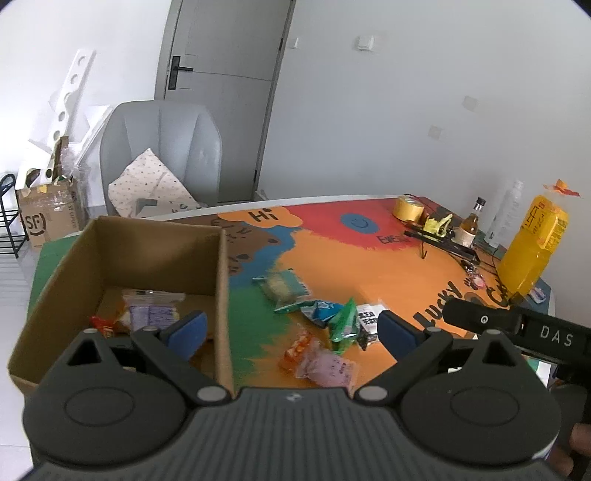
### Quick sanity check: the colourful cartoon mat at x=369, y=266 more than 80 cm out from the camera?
no

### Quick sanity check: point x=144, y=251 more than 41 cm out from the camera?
no

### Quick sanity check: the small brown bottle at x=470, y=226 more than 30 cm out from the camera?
yes

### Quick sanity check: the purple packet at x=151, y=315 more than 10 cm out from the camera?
yes

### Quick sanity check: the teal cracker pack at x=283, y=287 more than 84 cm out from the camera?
no

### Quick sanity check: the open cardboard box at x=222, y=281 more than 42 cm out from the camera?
no

